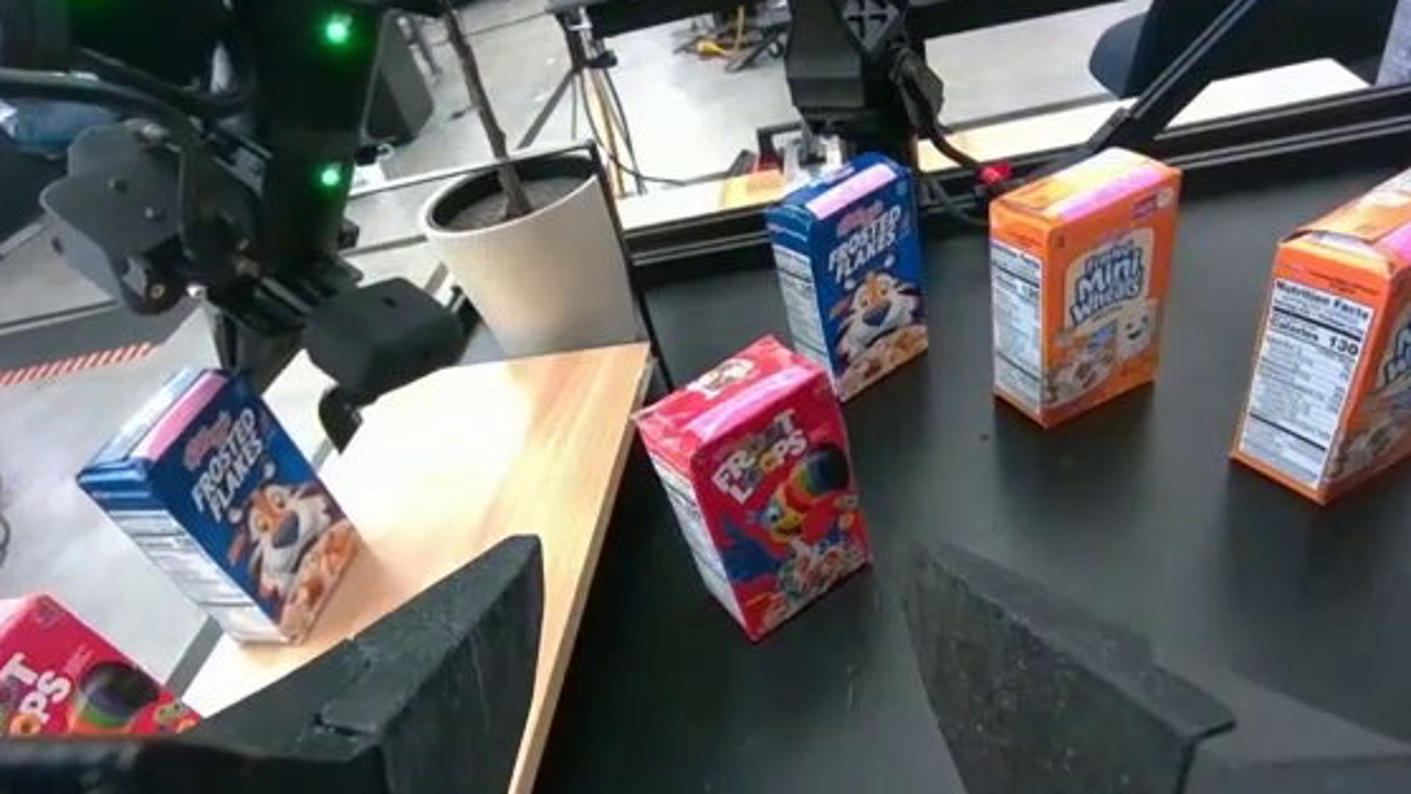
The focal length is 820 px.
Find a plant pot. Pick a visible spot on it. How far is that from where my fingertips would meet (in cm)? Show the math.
Where the fingertips would meet: at (728, 570), depth ≈ 11.0 cm
Plant pot: at (539, 269), depth ≈ 51.9 cm
Ahead = object depth − fingertip depth = 51.9 − 11.0 = 40.9 cm
Right of the fingertips ≈ -8.1 cm
Down from the fingertips ≈ -11.9 cm
Distance = √(ahead² + right² + down²) = √(40.9² + (-8.1)² + (-11.9)²) = 43.4 cm
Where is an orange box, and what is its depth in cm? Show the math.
Position in the image: (1343, 410)
Edge pixels: (1324, 500), (1397, 177)
Span in pixels = √((1397 − 1324)² + (500 − 177)²) = 331 px
Actual span ≈ 13.3 cm
Distance = focal length × actual span ÷ span in pixels = 820 × 13.3 ÷ 331 = 32.9 cm
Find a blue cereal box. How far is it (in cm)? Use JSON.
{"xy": [843, 238], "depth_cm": 44.1}
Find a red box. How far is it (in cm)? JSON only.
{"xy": [6, 671], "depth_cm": 27.1}
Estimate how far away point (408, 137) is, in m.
4.128
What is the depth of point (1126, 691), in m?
0.065
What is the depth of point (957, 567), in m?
0.093
